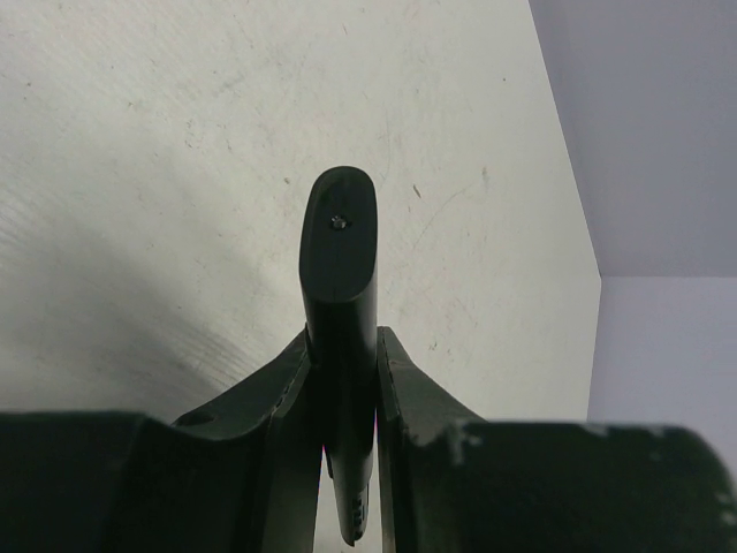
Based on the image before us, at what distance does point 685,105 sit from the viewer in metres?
0.595

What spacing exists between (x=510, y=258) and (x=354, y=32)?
29.5cm

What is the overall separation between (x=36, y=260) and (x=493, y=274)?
1.223ft

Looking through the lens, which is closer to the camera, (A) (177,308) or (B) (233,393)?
(B) (233,393)

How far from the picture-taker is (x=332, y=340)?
0.281 feet

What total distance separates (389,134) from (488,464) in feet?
0.895

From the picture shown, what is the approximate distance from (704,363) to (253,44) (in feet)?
3.073

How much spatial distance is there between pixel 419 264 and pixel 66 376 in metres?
0.224

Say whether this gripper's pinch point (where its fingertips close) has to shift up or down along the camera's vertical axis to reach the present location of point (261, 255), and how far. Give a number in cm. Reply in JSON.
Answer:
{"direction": "up", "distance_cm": 2.9}

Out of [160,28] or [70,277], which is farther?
[160,28]

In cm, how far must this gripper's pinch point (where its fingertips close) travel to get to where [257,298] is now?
6.6

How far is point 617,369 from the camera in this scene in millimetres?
876

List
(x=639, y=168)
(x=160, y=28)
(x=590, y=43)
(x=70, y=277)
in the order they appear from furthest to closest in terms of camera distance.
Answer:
(x=639, y=168) → (x=590, y=43) → (x=160, y=28) → (x=70, y=277)

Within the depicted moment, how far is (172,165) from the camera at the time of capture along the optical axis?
16.6 centimetres

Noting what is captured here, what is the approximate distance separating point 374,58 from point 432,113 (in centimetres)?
7.4

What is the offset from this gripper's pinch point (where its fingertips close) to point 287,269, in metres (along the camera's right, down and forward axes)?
(-0.032, -0.023, 0.065)

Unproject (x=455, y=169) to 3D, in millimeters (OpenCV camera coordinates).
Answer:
(71, -89, 361)

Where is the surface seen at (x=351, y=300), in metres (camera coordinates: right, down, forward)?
(-0.002, 0.003, 0.078)

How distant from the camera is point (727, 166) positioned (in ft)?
2.139

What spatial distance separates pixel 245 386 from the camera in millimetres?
91

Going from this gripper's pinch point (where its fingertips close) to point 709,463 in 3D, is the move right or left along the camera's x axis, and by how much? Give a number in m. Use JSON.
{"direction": "right", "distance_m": 0.031}

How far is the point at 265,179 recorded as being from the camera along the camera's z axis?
0.662 feet

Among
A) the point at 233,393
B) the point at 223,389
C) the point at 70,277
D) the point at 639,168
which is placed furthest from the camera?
the point at 639,168

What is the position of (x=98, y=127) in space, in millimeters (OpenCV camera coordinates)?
(-86, -50, 144)

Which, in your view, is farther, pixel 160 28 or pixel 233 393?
pixel 160 28

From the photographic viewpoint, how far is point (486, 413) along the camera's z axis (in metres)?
0.423

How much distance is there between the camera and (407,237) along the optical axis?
0.991 ft
